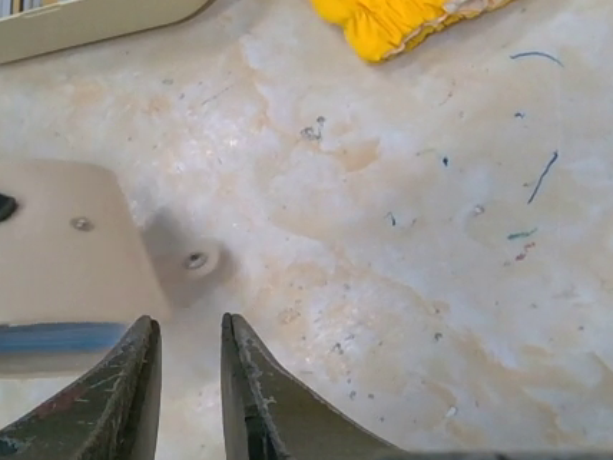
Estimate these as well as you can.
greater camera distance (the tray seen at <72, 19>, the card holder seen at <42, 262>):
tray
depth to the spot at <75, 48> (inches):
13.8
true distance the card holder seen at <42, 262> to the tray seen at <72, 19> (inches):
6.3
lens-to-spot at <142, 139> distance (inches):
12.7
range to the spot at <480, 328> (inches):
10.4
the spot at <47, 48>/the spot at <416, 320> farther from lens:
spot at <47, 48>
